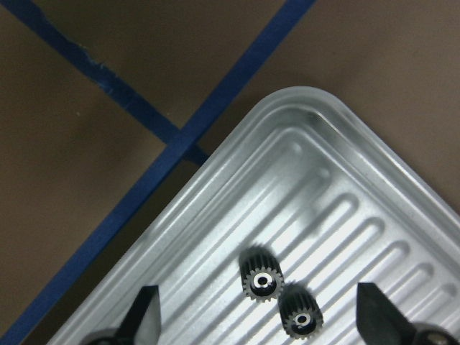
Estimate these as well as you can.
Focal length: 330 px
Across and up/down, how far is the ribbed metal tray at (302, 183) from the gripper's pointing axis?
Go 2.4cm right and 5.2cm up.

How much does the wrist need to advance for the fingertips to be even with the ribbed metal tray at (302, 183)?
1.2cm forward.

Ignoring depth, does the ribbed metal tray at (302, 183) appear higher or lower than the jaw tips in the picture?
The ribbed metal tray at (302, 183) is higher in the picture.

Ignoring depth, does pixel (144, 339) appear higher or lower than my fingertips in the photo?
In the photo, pixel (144, 339) appears lower than the fingertips.

